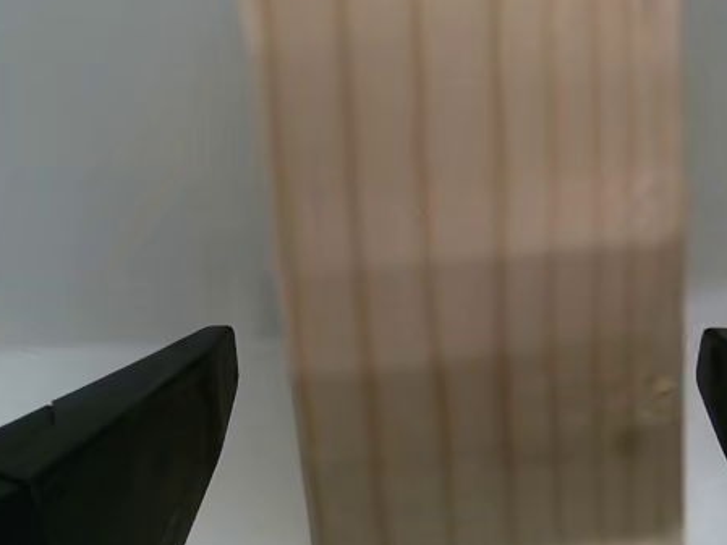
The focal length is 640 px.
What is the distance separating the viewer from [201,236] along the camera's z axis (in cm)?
11.6

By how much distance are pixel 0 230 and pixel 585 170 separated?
10.2 cm

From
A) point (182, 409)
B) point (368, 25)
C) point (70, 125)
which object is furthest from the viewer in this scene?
point (70, 125)

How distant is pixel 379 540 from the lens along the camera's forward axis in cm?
6.6

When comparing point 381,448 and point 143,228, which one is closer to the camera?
point 381,448

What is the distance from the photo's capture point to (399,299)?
2.37 inches

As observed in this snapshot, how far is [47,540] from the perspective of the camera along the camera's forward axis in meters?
0.07

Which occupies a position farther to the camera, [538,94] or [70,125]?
[70,125]

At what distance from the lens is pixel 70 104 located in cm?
11.1

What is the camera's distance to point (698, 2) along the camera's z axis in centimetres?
10.6

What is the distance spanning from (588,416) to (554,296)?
13 millimetres

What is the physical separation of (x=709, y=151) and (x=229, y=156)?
0.09 m

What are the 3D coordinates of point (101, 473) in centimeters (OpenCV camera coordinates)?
(-2.8, 2.2, 7.3)

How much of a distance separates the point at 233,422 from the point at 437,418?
7.0cm

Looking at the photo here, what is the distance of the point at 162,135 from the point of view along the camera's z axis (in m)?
0.11

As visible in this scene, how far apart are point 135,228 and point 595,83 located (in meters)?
0.09

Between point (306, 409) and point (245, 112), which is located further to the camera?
point (245, 112)

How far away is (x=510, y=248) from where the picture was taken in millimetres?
59

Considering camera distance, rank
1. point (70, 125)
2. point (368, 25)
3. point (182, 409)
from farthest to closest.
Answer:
point (70, 125) > point (182, 409) > point (368, 25)

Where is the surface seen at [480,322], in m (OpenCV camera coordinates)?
(0.011, 0.005, 0.060)

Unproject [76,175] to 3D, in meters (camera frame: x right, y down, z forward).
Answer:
(-0.049, -0.017, 0.114)

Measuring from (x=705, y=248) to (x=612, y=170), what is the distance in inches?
2.82

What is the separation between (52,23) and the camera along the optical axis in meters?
0.11
